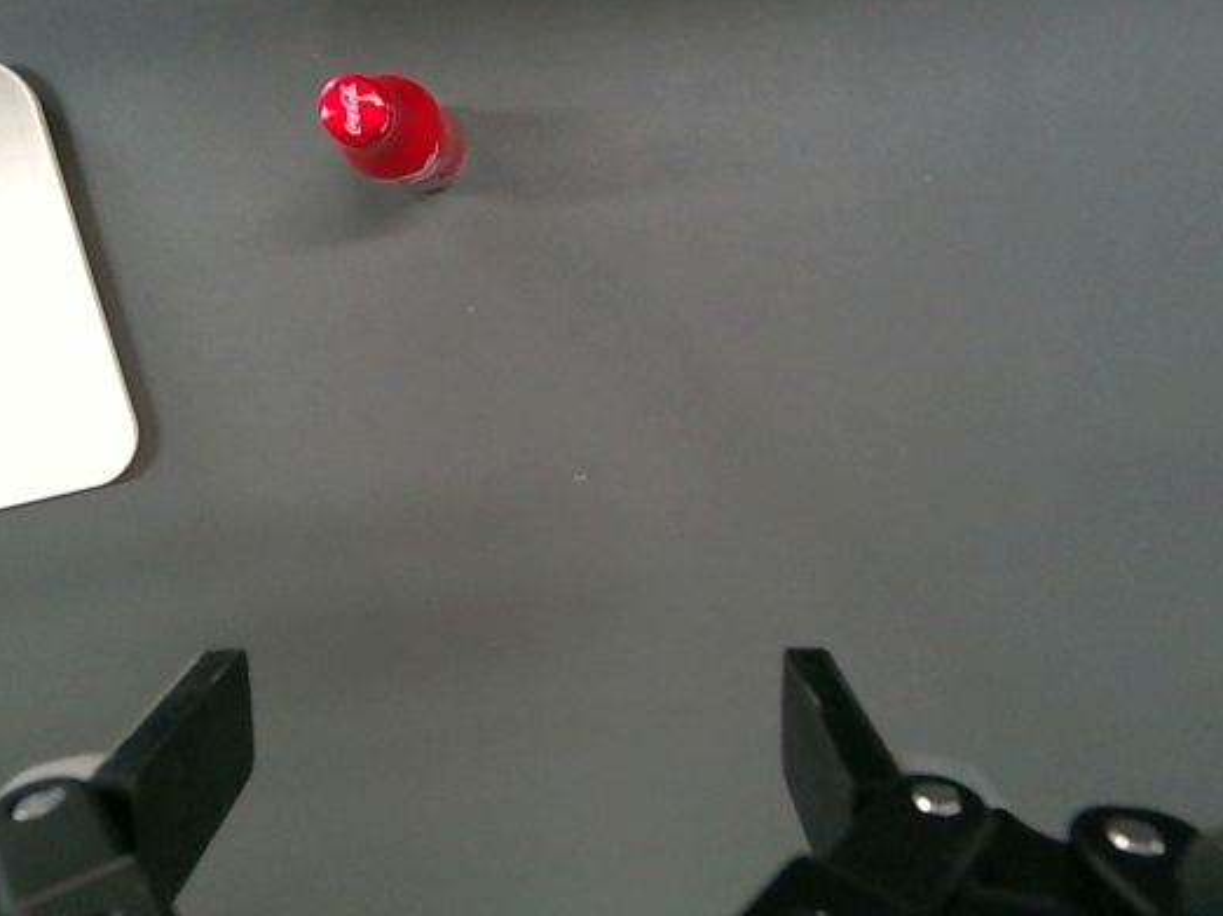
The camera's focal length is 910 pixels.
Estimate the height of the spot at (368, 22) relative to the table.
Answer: Its height is 0.0 cm.
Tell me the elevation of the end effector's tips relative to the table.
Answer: I'd estimate 40.1 cm.
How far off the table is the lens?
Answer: The camera is at 54.9 cm.
